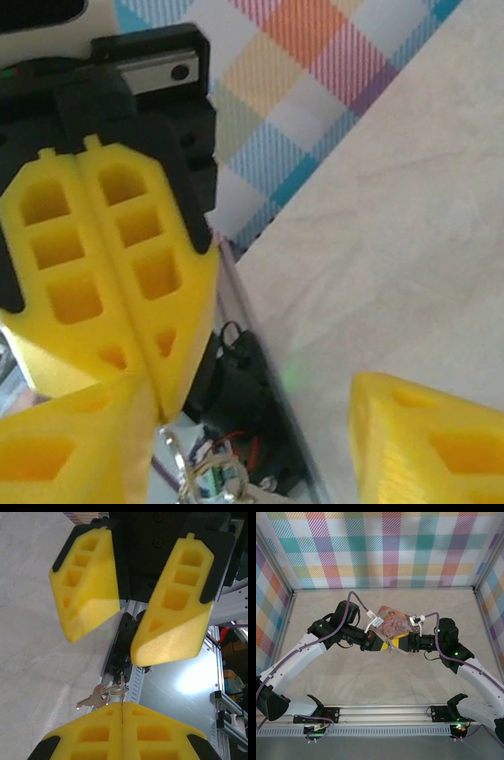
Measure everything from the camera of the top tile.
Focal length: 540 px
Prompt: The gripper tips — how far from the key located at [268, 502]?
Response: 41.7 centimeters

